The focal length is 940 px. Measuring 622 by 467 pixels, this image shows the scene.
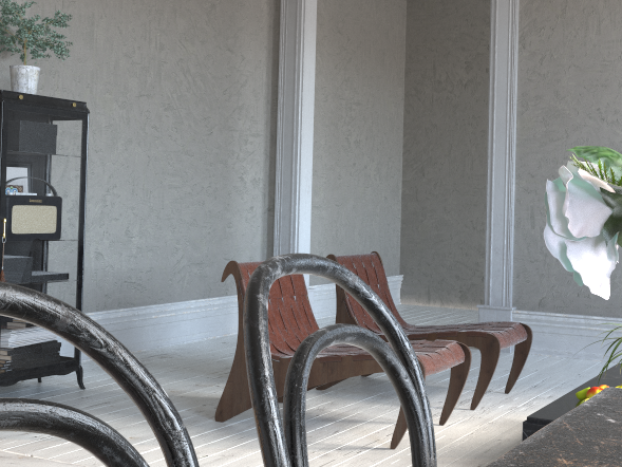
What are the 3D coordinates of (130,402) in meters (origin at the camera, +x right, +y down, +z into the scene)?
(-0.86, 0.81, 4.63)

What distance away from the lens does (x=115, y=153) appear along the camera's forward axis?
5.93 metres

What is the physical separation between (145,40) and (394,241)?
3.94 m

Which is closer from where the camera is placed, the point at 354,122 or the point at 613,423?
the point at 613,423

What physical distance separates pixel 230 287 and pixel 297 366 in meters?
6.08

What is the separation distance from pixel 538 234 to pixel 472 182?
2774 mm

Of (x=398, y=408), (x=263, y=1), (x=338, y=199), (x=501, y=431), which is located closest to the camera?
(x=501, y=431)

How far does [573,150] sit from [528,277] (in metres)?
5.78

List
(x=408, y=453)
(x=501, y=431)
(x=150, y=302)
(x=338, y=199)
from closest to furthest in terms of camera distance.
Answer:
(x=408, y=453)
(x=501, y=431)
(x=150, y=302)
(x=338, y=199)

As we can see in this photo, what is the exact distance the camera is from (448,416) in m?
4.18

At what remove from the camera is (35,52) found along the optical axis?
4.84 meters

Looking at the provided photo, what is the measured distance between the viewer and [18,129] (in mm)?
4494

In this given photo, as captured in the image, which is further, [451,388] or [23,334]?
[23,334]

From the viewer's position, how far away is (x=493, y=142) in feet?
20.9

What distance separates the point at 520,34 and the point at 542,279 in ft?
5.52

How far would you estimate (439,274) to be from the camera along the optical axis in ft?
30.1

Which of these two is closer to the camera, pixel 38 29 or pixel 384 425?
pixel 384 425

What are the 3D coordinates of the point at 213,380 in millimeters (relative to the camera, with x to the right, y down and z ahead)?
(-522, 796, 5186)

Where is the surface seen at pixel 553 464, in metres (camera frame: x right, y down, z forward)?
(0.23, 0.22, 0.90)

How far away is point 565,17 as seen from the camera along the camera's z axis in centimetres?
611

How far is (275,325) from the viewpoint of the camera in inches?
167

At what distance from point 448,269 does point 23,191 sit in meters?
5.35

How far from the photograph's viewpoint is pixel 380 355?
1146mm
